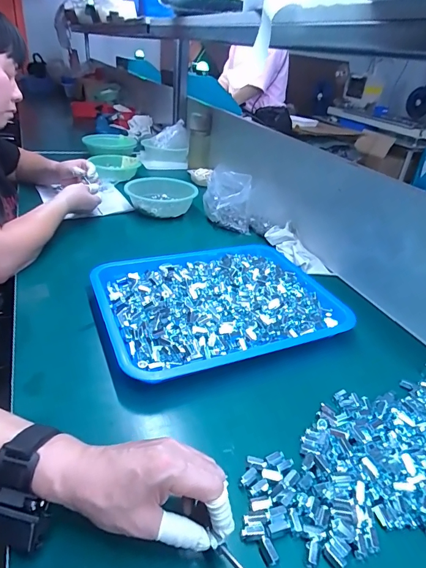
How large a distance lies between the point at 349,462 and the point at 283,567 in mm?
128

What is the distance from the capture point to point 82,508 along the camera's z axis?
30.1cm

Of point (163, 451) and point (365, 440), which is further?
point (365, 440)

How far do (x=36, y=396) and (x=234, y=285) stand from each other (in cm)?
33.9

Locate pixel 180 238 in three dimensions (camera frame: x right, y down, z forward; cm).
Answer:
(-8.4, -12.0, 97.2)

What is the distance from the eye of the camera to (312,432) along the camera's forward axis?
43.9 centimetres

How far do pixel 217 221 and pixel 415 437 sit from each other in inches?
26.15

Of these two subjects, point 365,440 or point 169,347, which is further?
point 169,347

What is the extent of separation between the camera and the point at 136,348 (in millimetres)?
517

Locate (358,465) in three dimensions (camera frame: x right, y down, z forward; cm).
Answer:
(15.7, 19.6, 40.0)

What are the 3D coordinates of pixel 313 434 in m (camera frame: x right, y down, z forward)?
(0.118, 0.177, 0.435)

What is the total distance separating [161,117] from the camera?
5.735ft

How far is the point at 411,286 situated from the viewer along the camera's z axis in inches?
25.18

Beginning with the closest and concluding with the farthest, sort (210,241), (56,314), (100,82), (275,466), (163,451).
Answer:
(163,451)
(275,466)
(56,314)
(210,241)
(100,82)

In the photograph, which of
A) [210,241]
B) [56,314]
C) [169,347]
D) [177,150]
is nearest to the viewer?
[169,347]

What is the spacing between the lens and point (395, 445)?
41.4 cm

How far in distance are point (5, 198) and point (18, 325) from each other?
451 mm

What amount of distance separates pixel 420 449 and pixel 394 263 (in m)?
0.357

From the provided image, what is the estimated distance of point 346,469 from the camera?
1.301 feet

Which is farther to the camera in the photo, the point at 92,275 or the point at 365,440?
the point at 92,275

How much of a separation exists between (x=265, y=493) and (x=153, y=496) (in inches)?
5.30

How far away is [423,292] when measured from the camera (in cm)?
61.9

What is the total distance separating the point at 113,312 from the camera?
57.7cm
